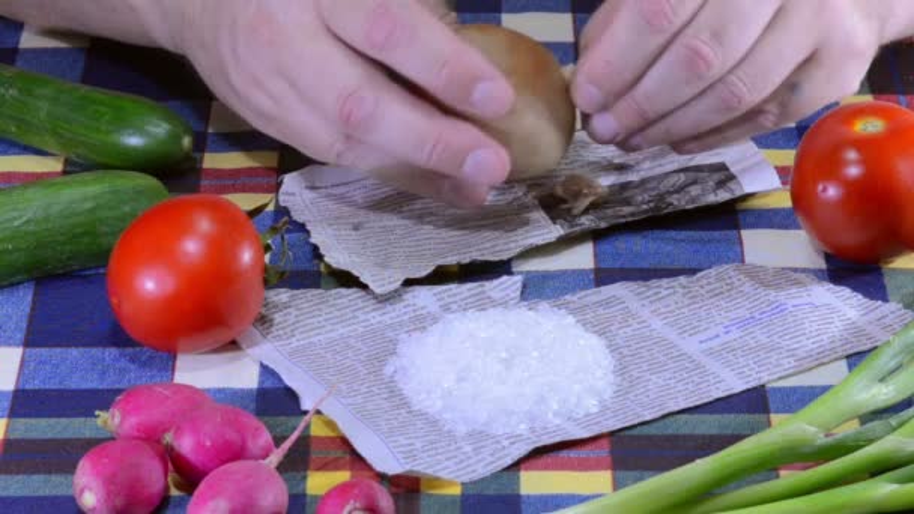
How far are the red radish at (x=151, y=409) and the red tomato at (x=187, y=274) from each other? Tell me briefly. -> The distance is about 2.5 inches.
What's the distance to the pile of coarse salt from the camera position? Tell me briefly. -> Roughly 31.6 inches from the viewpoint.
What depth does the camera see the newspaper with printed text at (x=513, y=208) at? Tell me briefly. -> 35.4 inches or so.
Depth to the red tomato at (x=187, y=274), please. Tell me briefly. -> About 31.7 inches.
what's the real distance the newspaper with printed text at (x=513, y=208) to the pile of coarse salt at (x=502, y=368)
Tell me briefly. -> About 4.6 inches, straight-line.
is the camera less than 60 inches away from the red radish at (x=151, y=409) -> Yes
